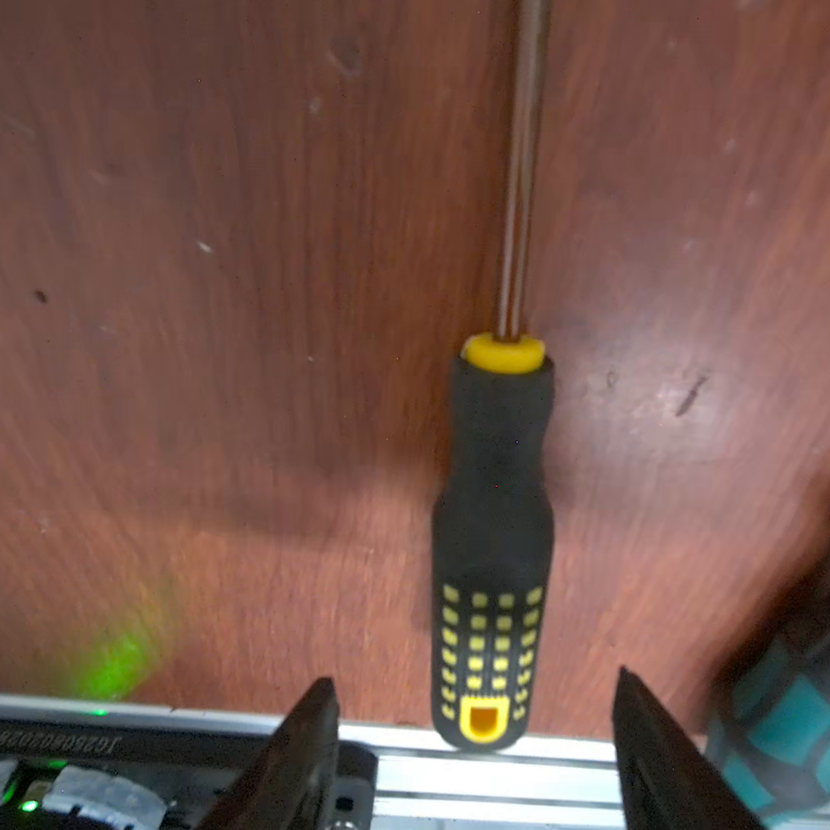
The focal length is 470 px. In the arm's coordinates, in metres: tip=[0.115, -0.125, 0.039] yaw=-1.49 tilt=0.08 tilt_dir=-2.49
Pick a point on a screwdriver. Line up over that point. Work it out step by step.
Screwdriver: at (492, 531)
Going straight down, the gripper lands at: (481, 665)
Offset right in the image ~ 0.002 m
Offset up in the image ~ 0.030 m
Image right, in the arm's axes = (cos(yaw), sin(yaw)) = (cos(-1.49), sin(-1.49)) = (0.081, -0.997)
Image up, in the arm's axes = (-sin(yaw), cos(yaw)) = (0.997, 0.081)
Move = offset right * image right + offset up * image up = 0.002 * (0.081, -0.997) + 0.030 * (0.997, 0.081) = (0.030, 0.000) m
Goal = tip + move = (0.115, -0.125) + (0.030, 0.000) = (0.145, -0.125) m
Length of the move = sqrt(0.030**2 + 0.000**2) = 0.030 m
Already lined up (within 0.02 m)? 0.030 >= 0.02, so no
